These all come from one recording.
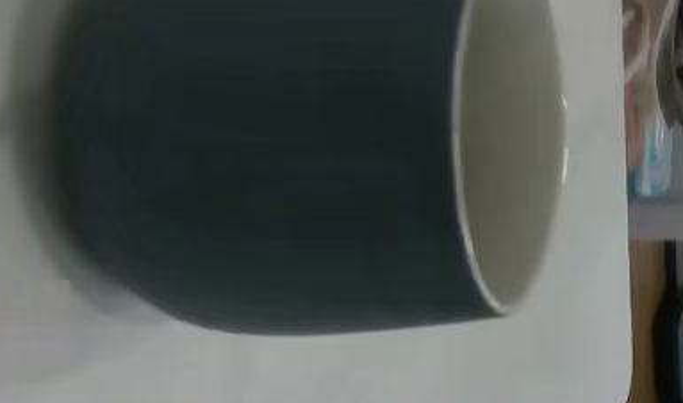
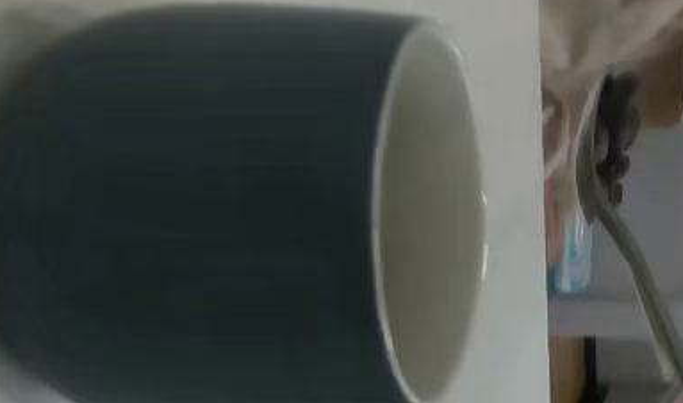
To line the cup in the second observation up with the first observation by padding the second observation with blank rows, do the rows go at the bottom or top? Bottom.
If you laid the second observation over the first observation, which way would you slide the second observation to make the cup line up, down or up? Up.
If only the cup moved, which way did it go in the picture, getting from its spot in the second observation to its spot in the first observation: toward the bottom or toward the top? Toward the top.
